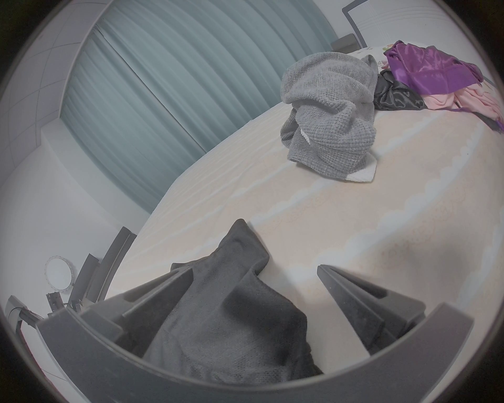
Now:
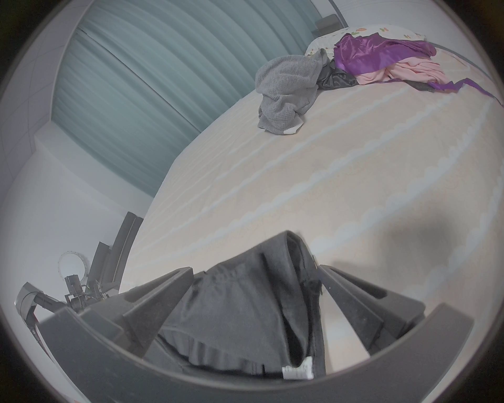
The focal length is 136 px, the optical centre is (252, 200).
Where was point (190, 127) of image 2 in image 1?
[196, 146]
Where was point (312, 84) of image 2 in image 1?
[371, 98]
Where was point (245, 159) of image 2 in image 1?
[261, 218]
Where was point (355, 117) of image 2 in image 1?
[461, 167]
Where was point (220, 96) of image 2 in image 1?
[229, 117]
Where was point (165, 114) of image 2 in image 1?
[170, 130]
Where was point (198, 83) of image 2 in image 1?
[207, 100]
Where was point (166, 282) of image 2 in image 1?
on the gripper
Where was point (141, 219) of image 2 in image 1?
[135, 235]
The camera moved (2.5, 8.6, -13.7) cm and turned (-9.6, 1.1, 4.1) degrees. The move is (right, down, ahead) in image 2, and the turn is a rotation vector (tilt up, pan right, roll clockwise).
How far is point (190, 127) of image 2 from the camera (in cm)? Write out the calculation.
In image 1: (196, 146)
Lens distortion: too large to triangulate
Estimated depth ≈ 133.1 cm
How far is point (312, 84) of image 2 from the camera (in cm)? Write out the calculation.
In image 1: (371, 98)
Lens distortion: too large to triangulate
Estimated depth ≈ 24.6 cm
